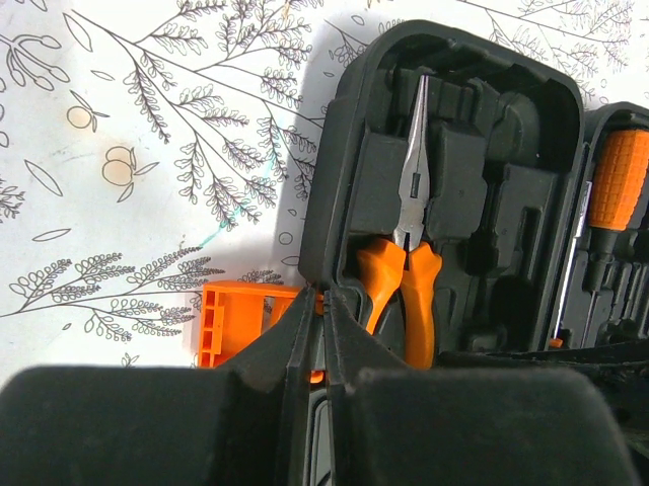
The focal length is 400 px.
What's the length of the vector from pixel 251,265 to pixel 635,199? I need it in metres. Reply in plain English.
The straight-line distance between pixel 251,265 and pixel 635,199 is 0.235 m.

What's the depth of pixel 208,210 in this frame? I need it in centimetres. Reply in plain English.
From the viewpoint of this photo, pixel 208,210 is 15.4 cm away.

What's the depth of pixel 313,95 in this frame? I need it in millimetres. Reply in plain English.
The camera sees pixel 313,95 at a depth of 165 mm.

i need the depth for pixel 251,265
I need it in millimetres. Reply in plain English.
Relative to the camera, pixel 251,265 sits at a depth of 167 mm.

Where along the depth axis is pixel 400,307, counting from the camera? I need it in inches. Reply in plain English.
The camera sees pixel 400,307 at a depth of 7.3 in.

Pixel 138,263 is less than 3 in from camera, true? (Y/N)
N.

